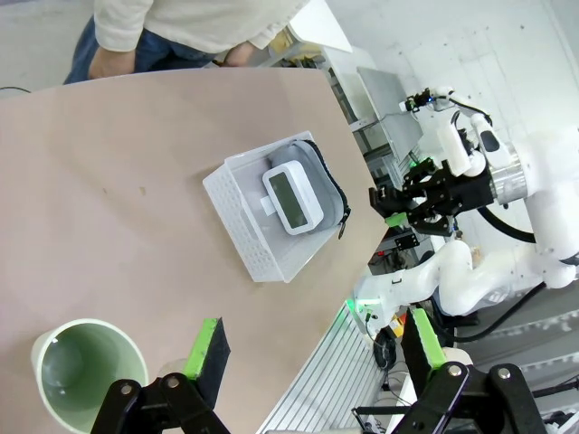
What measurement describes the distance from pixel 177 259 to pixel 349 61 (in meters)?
1.927

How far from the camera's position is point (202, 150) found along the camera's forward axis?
1.745 feet

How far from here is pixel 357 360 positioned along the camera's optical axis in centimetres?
101.5

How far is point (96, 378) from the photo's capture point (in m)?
0.269

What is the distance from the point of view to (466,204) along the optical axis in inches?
16.92

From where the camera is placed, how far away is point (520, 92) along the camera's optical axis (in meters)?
2.179

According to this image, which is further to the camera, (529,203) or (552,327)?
(552,327)

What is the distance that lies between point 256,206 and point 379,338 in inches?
31.03

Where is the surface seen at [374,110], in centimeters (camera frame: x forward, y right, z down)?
(194.5, 49.6, -78.2)

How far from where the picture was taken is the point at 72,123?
0.350 meters

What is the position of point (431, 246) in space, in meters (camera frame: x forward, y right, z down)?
(2.067, 0.911, 0.087)

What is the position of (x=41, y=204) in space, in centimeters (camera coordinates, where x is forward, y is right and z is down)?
(30.2, -30.0, -3.4)

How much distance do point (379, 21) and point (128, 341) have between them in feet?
11.014

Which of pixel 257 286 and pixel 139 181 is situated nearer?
pixel 139 181

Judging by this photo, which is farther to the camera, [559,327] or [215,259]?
[559,327]

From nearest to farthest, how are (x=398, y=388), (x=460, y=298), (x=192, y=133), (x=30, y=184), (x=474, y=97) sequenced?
(x=30, y=184), (x=192, y=133), (x=460, y=298), (x=398, y=388), (x=474, y=97)

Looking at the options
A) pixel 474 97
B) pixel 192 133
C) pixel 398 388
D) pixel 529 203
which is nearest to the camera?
pixel 529 203

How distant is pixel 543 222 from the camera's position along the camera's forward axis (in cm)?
39.0

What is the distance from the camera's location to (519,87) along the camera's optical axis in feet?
7.101

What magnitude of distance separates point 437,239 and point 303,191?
5.910ft

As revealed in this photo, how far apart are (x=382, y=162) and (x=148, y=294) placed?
195.0cm

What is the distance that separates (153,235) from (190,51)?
42.8cm

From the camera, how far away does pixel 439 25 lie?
2348 mm
